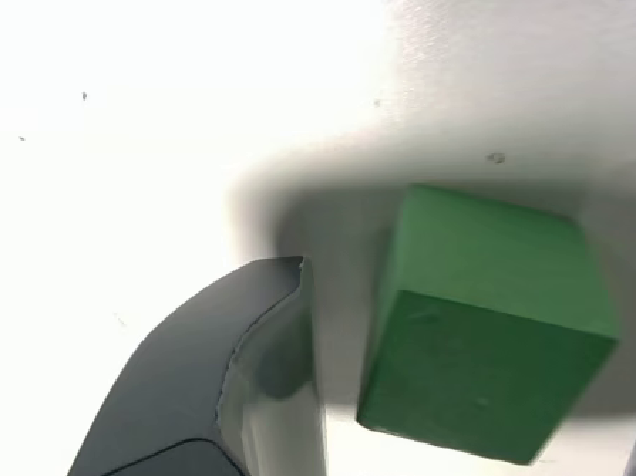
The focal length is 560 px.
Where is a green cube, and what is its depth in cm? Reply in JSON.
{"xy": [497, 327], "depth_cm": 9.5}
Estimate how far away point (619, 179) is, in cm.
11.5
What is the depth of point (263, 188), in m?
0.132
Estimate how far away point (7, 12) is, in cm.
11.6
